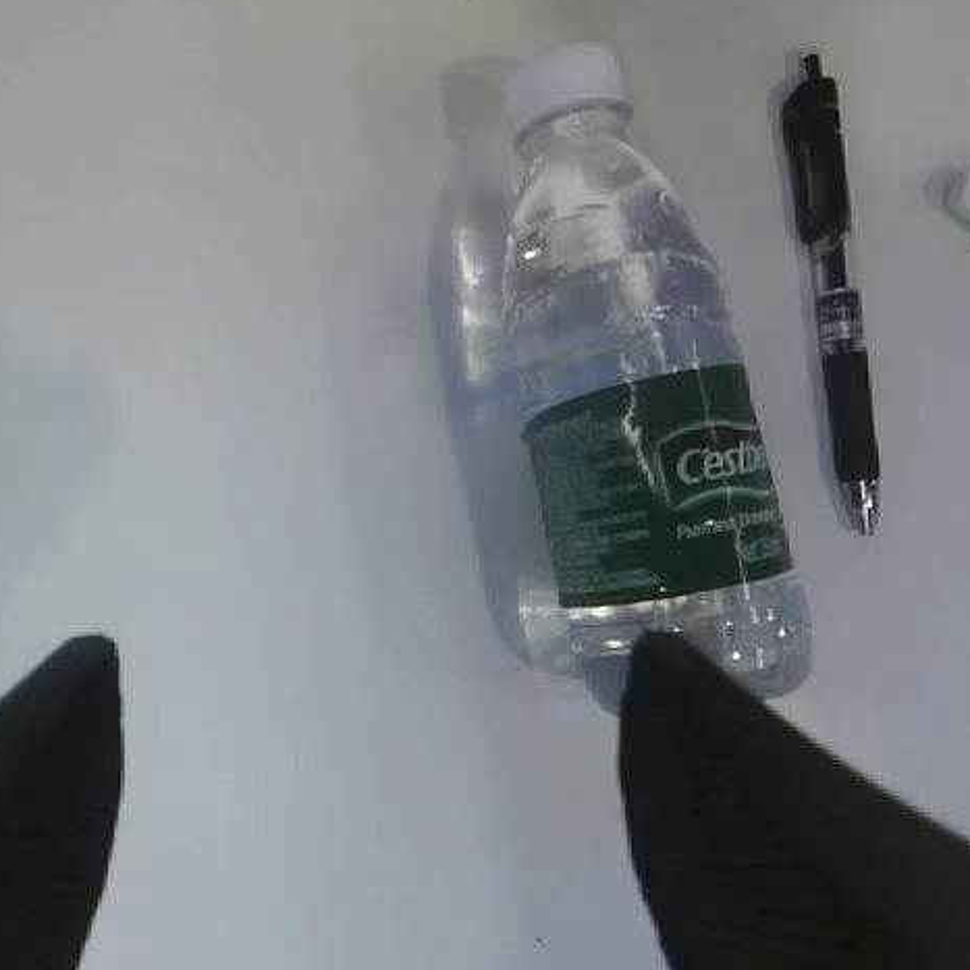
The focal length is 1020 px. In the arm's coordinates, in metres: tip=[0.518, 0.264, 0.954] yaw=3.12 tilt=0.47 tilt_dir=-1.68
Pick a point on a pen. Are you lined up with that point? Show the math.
Pen: at (815, 144)
Spot straight below the gripper: (332, 609)
Gap right in the image ≈ 0.145 m
Gap up in the image ≈ 0.141 m
Image right, in the arm's axes = (cos(yaw), sin(yaw)) = (cos(3.12), sin(3.12)) = (-1.000, 0.022)
Image up, in the arm's axes = (-sin(yaw), cos(yaw)) = (-0.022, -1.000)
Move = gap right · image right + gap up · image up = 0.145 · (-1.000, 0.022) + 0.141 · (-0.022, -1.000) = (-0.148, -0.138) m
New position = tip + move = (0.518, 0.264) + (-0.148, -0.138) = (0.370, 0.126) m
Length of the move = √((-0.148)² + (-0.138)²) = 0.202 m
Lined up (within 0.02 m)? 0.202 ≥ 0.02, so no
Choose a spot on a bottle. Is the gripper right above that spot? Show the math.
Bottle: at (667, 539)
Spot straight below the gripper: (332, 609)
Gap right in the image ≈ 0.080 m
Gap up in the image ≈ 0.021 m
Image right, in the arm's axes = (cos(yaw), sin(yaw)) = (cos(3.12), sin(3.12)) = (-1.000, 0.022)
Image up, in the arm's axes = (-sin(yaw), cos(yaw)) = (-0.022, -1.000)
Move = gap right · image right + gap up · image up = 0.080 · (-1.000, 0.022) + 0.021 · (-0.022, -1.000) = (-0.080, -0.019) m
New position = tip + move = (0.518, 0.264) + (-0.080, -0.019) = (0.438, 0.245) m
Length of the move = √((-0.080)² + (-0.019)²) = 0.082 m
Lined up (within 0.02 m)? 0.082 ≥ 0.02, so no
